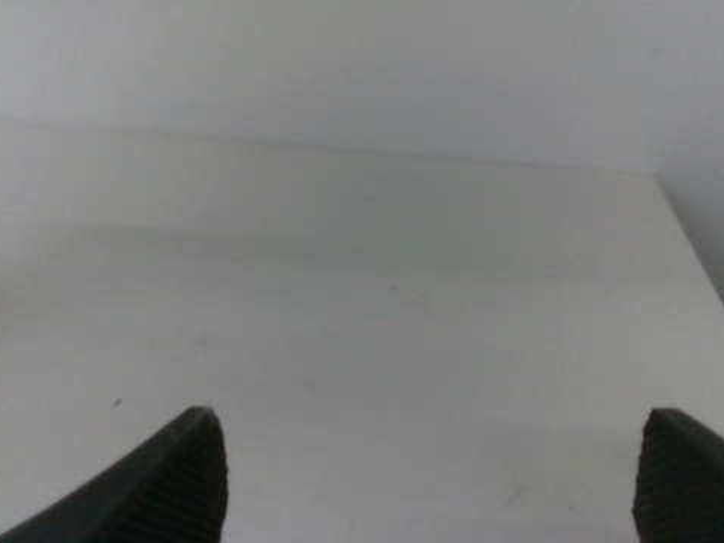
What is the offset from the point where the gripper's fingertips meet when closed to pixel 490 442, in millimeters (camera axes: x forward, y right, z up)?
(235, 55, -57)

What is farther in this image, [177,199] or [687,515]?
[177,199]

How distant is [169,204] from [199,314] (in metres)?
0.16

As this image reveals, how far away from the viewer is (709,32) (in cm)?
56.4

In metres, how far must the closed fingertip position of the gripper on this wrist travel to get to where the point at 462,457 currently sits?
0.24

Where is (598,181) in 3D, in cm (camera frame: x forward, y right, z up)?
(62.9, 22.0, 8.4)

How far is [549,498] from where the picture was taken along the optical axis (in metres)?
0.32

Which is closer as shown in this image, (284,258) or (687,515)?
(687,515)

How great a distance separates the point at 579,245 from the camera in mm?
530

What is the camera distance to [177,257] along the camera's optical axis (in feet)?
1.64

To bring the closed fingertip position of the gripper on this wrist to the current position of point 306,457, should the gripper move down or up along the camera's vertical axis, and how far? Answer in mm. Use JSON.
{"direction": "down", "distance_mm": 61}

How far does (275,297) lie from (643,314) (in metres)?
0.25

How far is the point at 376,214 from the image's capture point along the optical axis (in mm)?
563

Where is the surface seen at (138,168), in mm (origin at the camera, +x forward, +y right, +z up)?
(623, -201, 93)

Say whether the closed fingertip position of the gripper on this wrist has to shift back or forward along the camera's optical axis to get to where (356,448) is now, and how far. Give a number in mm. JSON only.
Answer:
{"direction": "forward", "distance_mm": 231}

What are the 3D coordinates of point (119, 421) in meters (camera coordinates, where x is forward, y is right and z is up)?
(0.363, -0.126, -0.079)

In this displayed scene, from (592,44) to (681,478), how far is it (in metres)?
0.55

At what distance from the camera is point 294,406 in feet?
1.23

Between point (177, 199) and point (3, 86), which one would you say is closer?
point (177, 199)

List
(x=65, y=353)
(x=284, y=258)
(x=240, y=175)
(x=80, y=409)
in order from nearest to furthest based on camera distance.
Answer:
(x=80, y=409) → (x=65, y=353) → (x=284, y=258) → (x=240, y=175)

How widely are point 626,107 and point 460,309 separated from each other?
0.29 meters

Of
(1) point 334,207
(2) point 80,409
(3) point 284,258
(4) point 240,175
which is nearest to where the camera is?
(2) point 80,409

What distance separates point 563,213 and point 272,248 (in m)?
0.25

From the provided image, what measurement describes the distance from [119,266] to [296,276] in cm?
12.5

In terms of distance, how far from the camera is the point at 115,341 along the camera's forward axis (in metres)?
0.42

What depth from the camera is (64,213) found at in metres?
0.55

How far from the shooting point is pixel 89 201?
0.57 m
